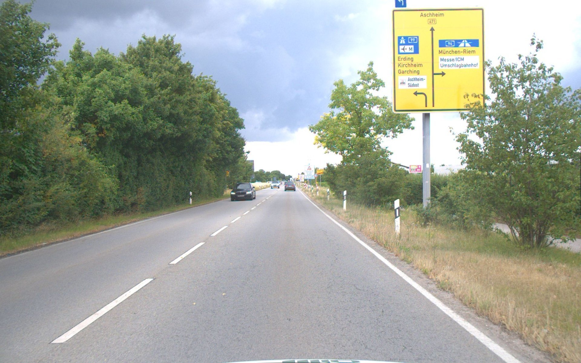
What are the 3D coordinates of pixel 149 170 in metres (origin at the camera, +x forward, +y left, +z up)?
(26.56, 7.92, 0.44)

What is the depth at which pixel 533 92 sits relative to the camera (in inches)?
354

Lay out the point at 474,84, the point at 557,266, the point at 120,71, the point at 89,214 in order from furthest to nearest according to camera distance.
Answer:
the point at 120,71 > the point at 89,214 > the point at 474,84 > the point at 557,266

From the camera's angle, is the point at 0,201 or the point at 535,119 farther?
the point at 0,201

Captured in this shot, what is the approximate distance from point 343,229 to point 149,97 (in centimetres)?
1312

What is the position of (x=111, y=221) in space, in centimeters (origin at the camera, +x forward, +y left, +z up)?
(1943, 729, -164)

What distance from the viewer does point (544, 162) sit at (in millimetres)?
9722

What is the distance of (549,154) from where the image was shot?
29.6 ft

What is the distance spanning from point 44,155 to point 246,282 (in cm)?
1087

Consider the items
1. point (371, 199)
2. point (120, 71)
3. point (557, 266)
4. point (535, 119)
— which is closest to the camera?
point (557, 266)

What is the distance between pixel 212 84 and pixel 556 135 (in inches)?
1270

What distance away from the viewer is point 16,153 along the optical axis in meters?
14.0

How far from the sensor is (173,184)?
32.2m

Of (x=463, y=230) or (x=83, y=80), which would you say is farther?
(x=83, y=80)

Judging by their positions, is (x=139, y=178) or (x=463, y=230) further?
(x=139, y=178)

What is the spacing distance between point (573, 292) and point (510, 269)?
4.30ft

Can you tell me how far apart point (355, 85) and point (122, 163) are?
1259 cm

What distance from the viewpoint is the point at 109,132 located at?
2038cm

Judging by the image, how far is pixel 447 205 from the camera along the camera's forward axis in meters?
15.5

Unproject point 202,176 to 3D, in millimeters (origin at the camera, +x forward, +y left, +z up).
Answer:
(41288, 7796, 157)

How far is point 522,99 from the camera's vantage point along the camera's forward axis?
32.8 ft

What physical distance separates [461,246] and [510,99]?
3.21 m

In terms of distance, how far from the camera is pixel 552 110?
9.25m
